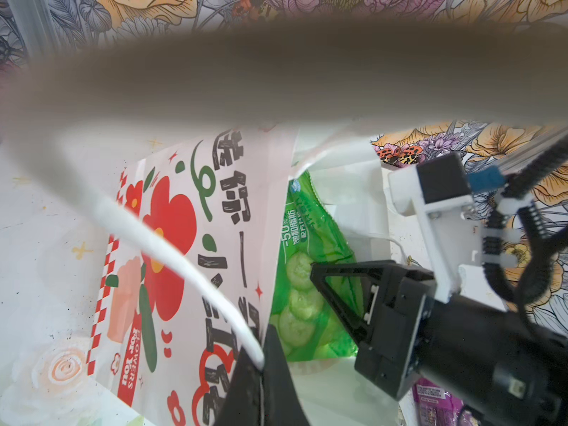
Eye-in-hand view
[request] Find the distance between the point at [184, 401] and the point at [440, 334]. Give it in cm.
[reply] 15.8
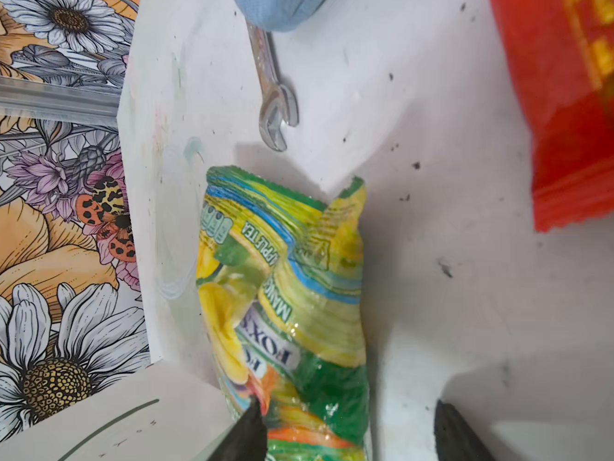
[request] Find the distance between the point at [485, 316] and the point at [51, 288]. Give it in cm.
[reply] 68.6
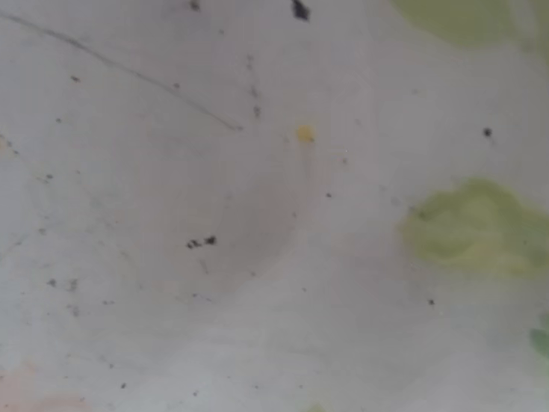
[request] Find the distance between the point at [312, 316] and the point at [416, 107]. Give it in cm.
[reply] 5.6
